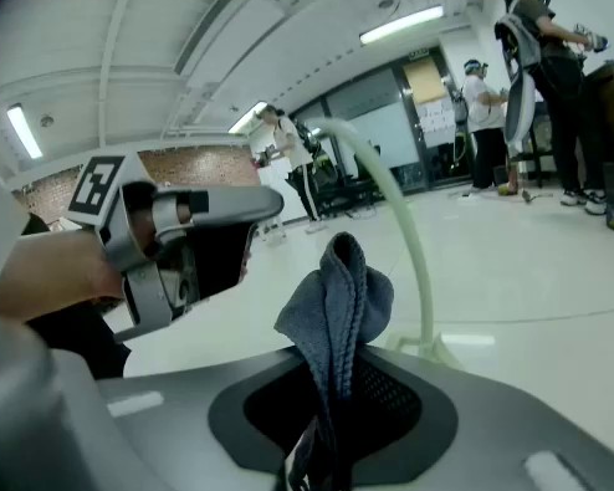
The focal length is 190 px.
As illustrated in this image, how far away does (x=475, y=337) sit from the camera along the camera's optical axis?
9.12 inches

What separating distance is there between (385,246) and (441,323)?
591mm

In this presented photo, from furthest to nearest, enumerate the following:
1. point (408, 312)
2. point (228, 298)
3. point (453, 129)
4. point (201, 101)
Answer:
point (201, 101)
point (453, 129)
point (228, 298)
point (408, 312)

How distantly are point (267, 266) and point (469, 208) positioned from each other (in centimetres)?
149.3

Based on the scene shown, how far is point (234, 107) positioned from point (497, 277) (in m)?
4.73

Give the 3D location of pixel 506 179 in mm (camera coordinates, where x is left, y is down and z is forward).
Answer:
(-1653, -604, 1022)

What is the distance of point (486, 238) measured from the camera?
0.55m

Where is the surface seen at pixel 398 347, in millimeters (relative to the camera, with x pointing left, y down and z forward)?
(-166, 192, 296)

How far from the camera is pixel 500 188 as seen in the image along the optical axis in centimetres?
107.6

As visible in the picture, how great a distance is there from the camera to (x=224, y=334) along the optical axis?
1.825ft

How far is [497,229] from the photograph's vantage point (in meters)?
0.58

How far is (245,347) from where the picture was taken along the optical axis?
0.46m

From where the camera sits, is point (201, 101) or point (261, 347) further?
point (201, 101)

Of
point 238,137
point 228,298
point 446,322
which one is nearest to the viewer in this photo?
point 446,322

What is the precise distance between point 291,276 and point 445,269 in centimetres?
65.9

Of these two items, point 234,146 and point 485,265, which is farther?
point 234,146

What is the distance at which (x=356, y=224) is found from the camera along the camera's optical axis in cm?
174.3

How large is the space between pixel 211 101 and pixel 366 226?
141.67 inches

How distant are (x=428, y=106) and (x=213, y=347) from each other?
3960 millimetres

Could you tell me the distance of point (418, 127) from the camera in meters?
2.61

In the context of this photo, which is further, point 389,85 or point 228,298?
point 389,85

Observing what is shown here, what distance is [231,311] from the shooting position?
72.1 cm

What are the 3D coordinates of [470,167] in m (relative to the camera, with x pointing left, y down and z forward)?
(-2.602, -1.348, 2.264)
